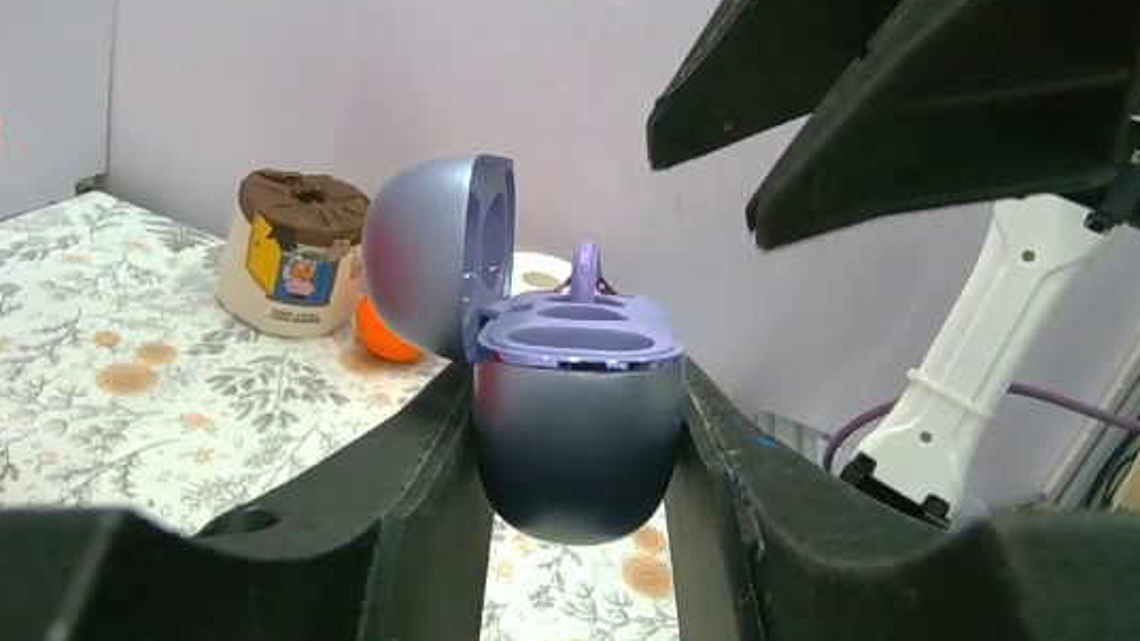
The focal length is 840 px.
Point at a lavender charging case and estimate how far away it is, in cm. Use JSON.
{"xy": [578, 366], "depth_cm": 9.7}
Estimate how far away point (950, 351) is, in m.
0.48
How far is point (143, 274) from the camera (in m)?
0.74
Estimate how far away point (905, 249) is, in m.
0.76
